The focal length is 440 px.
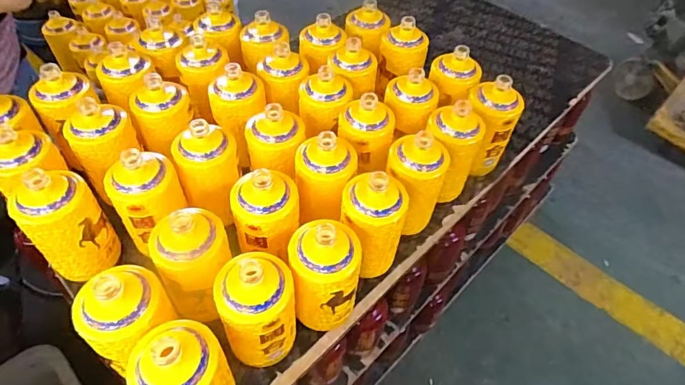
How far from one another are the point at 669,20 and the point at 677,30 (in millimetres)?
54

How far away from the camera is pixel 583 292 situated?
1.308 meters

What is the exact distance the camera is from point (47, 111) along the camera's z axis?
0.682m

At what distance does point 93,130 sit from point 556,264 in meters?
1.284

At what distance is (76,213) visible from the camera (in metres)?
0.549

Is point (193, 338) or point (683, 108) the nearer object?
point (193, 338)

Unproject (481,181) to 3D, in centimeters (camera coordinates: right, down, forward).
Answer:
(26.1, -2.1, 81.5)

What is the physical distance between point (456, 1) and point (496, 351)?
0.974 meters

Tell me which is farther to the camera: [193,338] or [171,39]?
[171,39]

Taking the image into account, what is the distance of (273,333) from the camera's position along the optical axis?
0.499m

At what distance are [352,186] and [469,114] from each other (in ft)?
0.752

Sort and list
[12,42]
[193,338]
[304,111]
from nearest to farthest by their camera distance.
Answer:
[193,338], [304,111], [12,42]

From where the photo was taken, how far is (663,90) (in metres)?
1.718

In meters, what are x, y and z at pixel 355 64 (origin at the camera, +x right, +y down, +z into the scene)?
(0.023, -0.223, 0.761)

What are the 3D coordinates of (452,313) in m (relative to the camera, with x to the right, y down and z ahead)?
(0.300, 0.330, 1.184)

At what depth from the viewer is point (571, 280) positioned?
4.328 ft

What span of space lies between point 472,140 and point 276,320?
398 millimetres

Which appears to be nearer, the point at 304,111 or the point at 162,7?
the point at 304,111

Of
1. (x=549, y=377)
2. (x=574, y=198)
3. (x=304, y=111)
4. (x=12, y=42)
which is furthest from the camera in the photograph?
(x=574, y=198)

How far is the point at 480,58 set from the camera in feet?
3.332

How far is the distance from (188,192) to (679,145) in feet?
5.659

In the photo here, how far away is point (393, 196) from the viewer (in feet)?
1.855

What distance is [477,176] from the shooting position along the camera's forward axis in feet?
2.628
